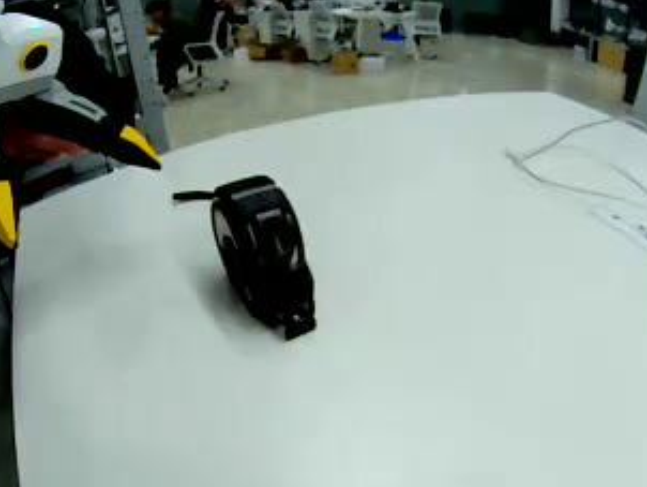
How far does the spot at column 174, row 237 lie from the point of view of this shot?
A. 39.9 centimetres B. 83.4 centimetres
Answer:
A. 39.9 centimetres
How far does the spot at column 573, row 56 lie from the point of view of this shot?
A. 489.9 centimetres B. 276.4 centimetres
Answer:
A. 489.9 centimetres
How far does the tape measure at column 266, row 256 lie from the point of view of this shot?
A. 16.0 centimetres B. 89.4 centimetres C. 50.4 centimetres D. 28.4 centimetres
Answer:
D. 28.4 centimetres
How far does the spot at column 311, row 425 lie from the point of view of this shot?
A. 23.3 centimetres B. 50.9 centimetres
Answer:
A. 23.3 centimetres
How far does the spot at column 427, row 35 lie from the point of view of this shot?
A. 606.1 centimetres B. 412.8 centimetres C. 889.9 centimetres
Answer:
B. 412.8 centimetres
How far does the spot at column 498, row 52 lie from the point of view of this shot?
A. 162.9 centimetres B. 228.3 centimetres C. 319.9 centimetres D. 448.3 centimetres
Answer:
D. 448.3 centimetres
